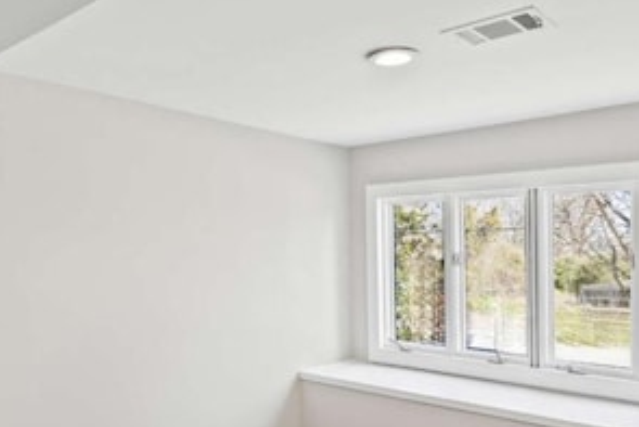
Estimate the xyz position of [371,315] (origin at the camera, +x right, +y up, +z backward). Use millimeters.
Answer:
(354, -688, -4143)

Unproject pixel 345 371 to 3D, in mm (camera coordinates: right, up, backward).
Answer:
(166, -985, -3818)

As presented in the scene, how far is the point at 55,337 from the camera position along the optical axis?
2.70m

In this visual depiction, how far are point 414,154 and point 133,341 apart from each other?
2.03 metres

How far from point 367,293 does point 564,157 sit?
5.13 feet

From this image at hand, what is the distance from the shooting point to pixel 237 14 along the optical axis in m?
1.91

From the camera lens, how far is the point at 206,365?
331cm

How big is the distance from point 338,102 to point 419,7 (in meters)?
1.17

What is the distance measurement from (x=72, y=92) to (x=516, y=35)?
6.16ft

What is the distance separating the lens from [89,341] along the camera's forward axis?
111 inches

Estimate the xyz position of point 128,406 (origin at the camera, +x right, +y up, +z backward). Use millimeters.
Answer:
(-901, -919, -2950)

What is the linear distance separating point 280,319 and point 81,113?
65.0 inches

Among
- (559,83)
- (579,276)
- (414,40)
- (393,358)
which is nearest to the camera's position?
(414,40)

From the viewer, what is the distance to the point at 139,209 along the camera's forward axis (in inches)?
119

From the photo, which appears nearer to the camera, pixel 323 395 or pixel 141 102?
pixel 141 102

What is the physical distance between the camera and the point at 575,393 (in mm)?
3171

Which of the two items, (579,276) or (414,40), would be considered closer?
(414,40)

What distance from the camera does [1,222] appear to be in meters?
2.55

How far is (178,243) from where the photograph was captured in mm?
3198

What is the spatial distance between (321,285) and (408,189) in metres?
0.83

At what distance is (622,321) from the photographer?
3100mm

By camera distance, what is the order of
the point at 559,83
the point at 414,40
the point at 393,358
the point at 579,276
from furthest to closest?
the point at 393,358
the point at 579,276
the point at 559,83
the point at 414,40

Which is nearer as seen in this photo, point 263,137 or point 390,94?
point 390,94
